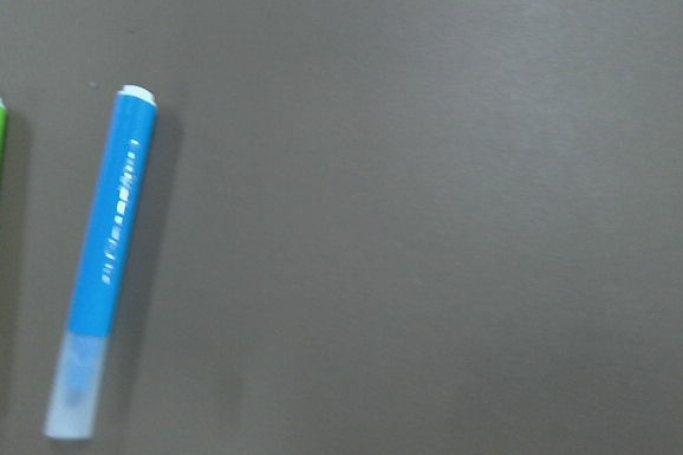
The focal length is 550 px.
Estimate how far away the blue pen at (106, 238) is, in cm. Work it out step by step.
Real size ~ 13.3 cm
Opposite edges: (66, 439), (137, 87)
Size in pixels = sqrt((137 - 66)**2 + (439 - 87)**2) = 359 px
Distance from the camera = focal length * real size / size in pixels = 550 * 13.3 / 359 = 20.4 cm
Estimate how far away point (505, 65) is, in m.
0.222
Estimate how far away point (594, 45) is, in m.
0.221
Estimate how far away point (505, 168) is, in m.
0.211
